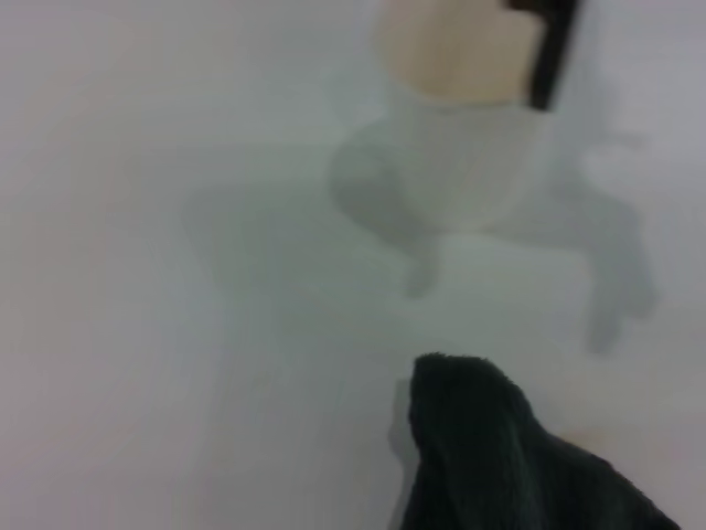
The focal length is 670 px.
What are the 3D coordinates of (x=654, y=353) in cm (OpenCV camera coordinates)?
(11.3, 3.2, 24.9)

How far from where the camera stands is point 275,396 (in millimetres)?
246

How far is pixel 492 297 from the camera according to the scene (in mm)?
266

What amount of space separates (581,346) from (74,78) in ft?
0.911

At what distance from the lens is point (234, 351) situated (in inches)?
10.13

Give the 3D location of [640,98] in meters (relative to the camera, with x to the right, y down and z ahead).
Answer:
(0.141, -0.081, 0.324)

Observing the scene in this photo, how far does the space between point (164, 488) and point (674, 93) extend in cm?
28.7

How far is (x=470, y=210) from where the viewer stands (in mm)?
268

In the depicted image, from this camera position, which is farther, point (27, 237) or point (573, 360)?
point (27, 237)

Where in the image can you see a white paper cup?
(463,165)

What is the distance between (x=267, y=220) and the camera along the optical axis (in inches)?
11.51

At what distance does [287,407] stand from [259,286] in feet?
0.178

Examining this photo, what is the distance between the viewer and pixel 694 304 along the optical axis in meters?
0.260

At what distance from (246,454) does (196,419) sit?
0.076 feet

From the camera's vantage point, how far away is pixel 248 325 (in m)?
0.263

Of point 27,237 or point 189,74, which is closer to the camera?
point 27,237

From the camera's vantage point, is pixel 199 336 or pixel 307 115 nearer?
pixel 199 336

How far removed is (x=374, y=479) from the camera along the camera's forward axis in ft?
0.747
